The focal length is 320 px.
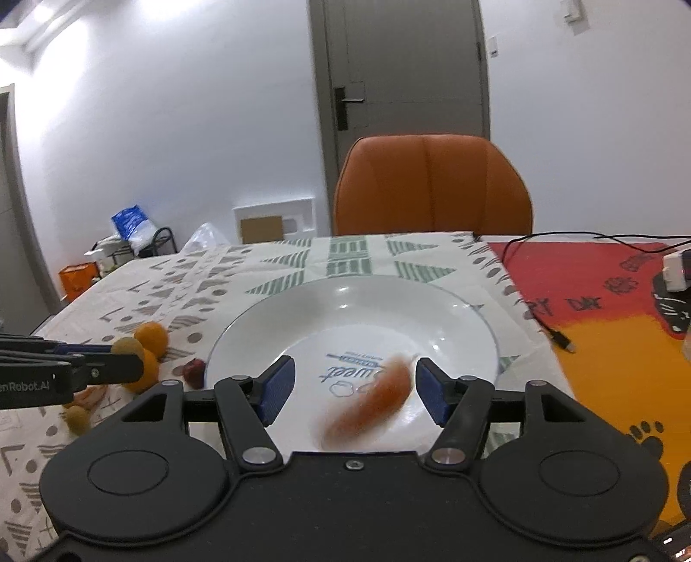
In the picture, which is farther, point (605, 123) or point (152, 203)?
point (152, 203)

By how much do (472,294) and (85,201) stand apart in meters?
2.544

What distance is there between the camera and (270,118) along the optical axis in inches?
58.69

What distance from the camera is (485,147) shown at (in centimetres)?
70.8

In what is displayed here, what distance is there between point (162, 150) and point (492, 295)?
1.962 m

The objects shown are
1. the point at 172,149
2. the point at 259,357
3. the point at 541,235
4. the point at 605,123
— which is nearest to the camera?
the point at 259,357

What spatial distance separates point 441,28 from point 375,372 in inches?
69.47

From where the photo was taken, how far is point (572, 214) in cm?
90.4

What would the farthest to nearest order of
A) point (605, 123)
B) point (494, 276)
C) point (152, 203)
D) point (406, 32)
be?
point (152, 203)
point (406, 32)
point (605, 123)
point (494, 276)

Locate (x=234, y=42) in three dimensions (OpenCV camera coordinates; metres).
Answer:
(-0.647, -1.303, 1.274)

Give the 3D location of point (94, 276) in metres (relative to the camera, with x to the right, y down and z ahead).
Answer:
(-1.924, -0.067, 1.809)

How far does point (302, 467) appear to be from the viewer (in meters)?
0.054

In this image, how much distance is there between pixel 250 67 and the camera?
53.13 inches

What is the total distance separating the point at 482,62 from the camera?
1294mm

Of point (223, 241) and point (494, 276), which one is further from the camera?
point (223, 241)

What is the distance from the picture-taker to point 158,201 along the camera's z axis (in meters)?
1.693

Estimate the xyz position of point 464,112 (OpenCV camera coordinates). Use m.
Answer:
(0.574, -0.904, 1.439)

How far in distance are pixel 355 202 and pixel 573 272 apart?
457 millimetres

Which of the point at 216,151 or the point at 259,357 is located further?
the point at 216,151

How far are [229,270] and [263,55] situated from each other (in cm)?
150.2

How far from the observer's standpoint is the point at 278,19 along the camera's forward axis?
1.222 metres

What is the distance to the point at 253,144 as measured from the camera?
155.3cm

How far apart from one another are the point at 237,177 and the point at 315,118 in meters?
0.538
